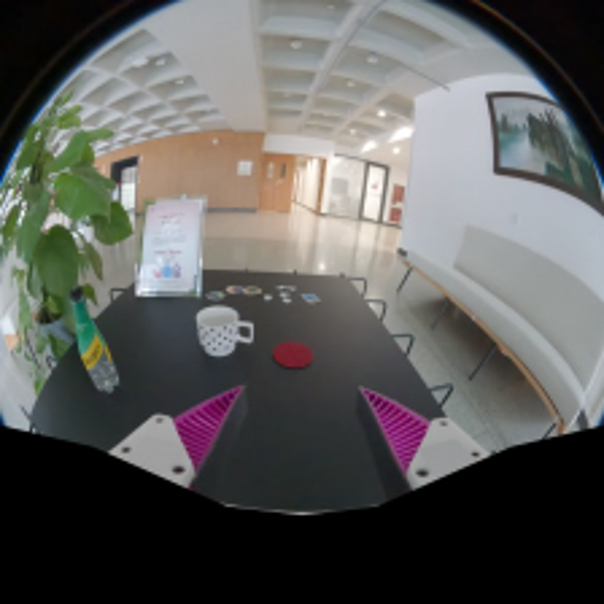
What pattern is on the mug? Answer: dark polka dots
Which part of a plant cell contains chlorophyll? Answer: the chloroplast
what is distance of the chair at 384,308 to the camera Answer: The chair at 384,308 appears at a camera distance of 33.9 inches.
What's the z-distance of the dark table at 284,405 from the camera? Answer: From the look of it, the dark table at 284,405 is 15.1 inches from the camera.
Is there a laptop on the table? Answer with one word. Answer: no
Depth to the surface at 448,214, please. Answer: In camera coordinates, the surface at 448,214 has a depth of 88.6 inches.
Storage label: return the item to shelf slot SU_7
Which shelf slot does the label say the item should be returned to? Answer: SU_7
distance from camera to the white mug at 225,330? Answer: The depth at the white mug at 225,330 is 17.6 inches.
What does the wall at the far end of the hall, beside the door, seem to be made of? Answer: wood
